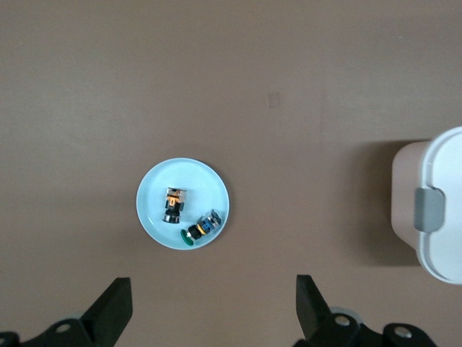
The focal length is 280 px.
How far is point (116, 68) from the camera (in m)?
0.545
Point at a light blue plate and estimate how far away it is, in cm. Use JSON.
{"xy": [190, 175], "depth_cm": 56.2}
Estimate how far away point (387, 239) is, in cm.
56.3
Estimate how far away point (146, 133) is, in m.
0.557
